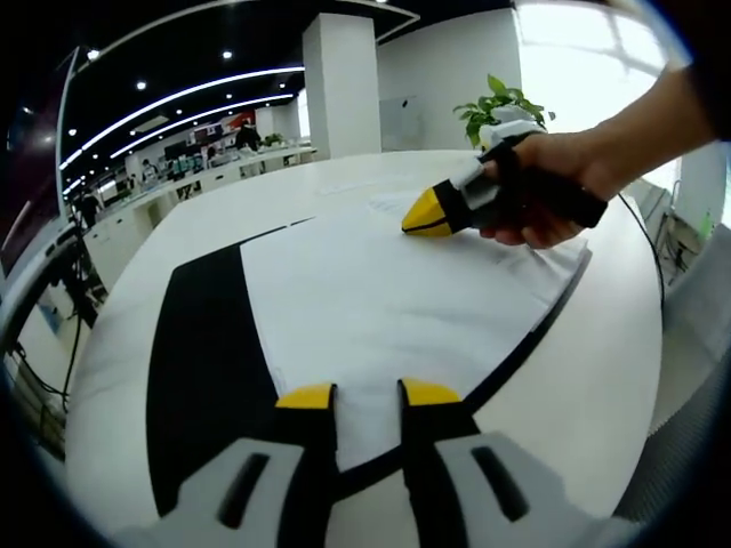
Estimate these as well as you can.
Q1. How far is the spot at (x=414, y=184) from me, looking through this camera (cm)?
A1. 49.0 centimeters

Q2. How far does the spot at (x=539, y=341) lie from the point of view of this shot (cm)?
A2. 13.4 centimeters

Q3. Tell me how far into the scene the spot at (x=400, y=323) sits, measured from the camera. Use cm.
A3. 15.8 centimeters

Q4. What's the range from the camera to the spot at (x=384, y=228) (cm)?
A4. 27.7 centimeters

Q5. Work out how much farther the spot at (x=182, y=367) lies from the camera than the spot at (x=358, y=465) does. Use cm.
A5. 4.6 centimeters

